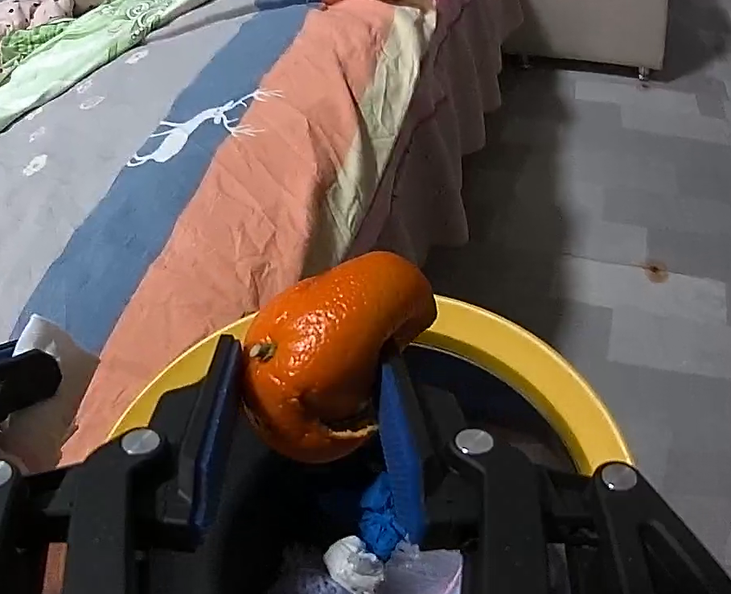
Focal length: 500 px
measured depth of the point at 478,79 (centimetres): 83
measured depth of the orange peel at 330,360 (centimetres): 11
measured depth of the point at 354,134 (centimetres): 42
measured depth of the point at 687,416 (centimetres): 65
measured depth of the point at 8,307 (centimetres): 37
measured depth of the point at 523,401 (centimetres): 23
